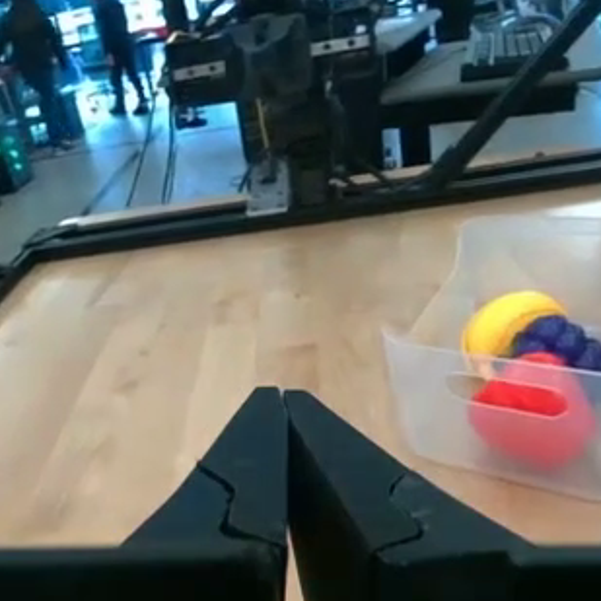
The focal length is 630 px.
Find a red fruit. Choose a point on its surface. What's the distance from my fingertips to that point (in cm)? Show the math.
Where the fingertips would meet: pixel (289, 423), depth ~ 11.0 cm
Red fruit: pixel (530, 411), depth ~ 32.0 cm
Ahead = object depth - fingertip depth = 32.0 - 11.0 = 21.0 cm
Right of the fingertips ~ 14.3 cm
Down from the fingertips ~ 3.1 cm
Distance = sqrt(ahead**2 + right**2 + down**2) = sqrt(21.0**2 + 14.3**2 + 3.1**2) = 25.6 cm
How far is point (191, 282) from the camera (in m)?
0.665
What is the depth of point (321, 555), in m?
0.079
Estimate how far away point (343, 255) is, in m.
0.659
